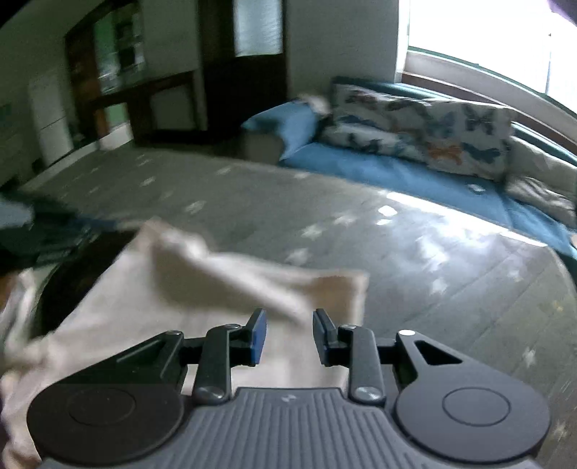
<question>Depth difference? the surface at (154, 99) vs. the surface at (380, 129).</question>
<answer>Around 85.9 centimeters.</answer>
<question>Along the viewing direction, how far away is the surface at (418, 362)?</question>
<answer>Around 6.9 centimeters.</answer>
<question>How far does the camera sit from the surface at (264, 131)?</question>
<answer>Around 112.3 centimeters.</answer>
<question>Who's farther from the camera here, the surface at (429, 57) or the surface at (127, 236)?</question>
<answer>The surface at (429, 57).</answer>
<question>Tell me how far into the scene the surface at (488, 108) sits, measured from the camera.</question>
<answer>Around 104.3 centimeters.</answer>
